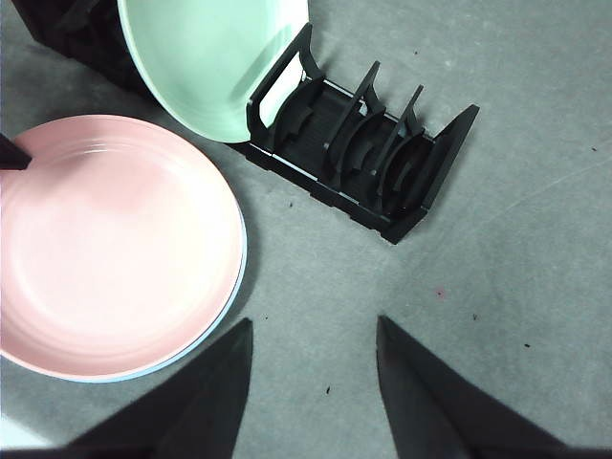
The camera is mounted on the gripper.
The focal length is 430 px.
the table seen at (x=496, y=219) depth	43.0 cm.
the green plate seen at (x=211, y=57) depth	37.3 cm.
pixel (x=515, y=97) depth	49.0 cm.
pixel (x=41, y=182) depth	35.8 cm.
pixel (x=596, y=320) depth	40.8 cm.
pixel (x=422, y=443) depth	8.5 cm.
